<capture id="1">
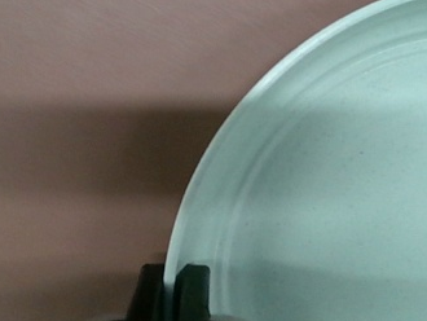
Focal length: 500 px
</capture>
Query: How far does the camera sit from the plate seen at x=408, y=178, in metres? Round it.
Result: 0.16 m
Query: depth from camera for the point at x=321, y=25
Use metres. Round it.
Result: 0.16 m
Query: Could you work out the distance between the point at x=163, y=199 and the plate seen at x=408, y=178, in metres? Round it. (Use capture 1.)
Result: 0.08 m
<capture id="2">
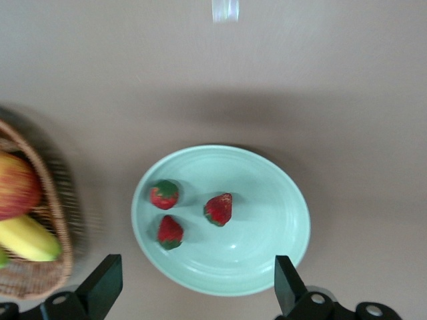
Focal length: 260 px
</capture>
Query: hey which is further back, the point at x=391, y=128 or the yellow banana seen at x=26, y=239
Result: the yellow banana seen at x=26, y=239
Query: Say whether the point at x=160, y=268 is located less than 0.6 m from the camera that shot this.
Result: yep
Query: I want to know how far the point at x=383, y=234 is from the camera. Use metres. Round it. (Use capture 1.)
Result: 0.17 m
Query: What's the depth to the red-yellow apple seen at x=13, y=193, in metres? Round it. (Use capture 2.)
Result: 0.27 m
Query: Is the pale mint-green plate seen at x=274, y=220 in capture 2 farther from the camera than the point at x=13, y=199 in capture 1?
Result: yep
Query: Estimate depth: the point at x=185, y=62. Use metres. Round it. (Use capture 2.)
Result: 0.25 m
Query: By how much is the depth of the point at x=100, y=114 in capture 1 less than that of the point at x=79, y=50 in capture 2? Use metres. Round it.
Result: 0.10 m
